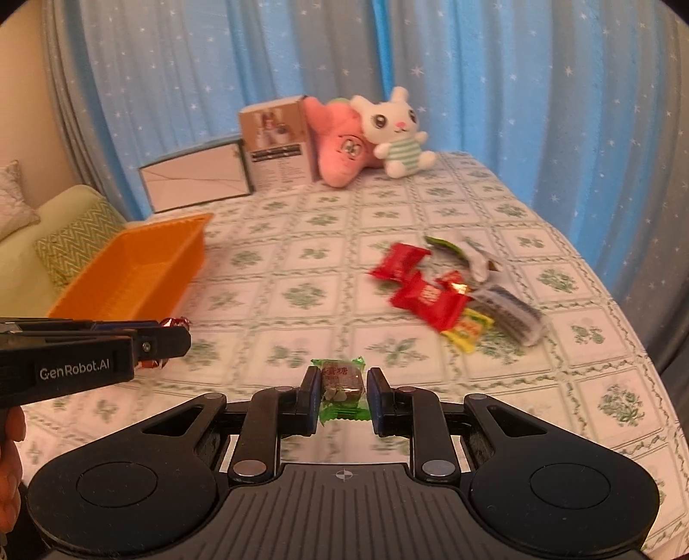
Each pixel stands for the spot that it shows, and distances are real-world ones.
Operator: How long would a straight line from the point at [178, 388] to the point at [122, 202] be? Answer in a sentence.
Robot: A straight line from the point at [178, 388] to the point at [122, 202] would be 145.8 cm long.
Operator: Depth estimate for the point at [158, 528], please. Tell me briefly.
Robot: The point at [158, 528] sits 3.6 cm from the camera.
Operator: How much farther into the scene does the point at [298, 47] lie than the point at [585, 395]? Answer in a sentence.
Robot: Subtracting the depth of the point at [585, 395] from that of the point at [298, 47] gives 48.1 cm.
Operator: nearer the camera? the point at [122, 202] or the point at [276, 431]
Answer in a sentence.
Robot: Depth-wise, of the point at [122, 202] and the point at [276, 431], the nearer is the point at [276, 431].
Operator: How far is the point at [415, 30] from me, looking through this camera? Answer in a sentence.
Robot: The z-distance from the camera to the point at [415, 30] is 55.7 cm.
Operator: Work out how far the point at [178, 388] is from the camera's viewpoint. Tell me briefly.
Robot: The depth of the point at [178, 388] is 28.6 cm.
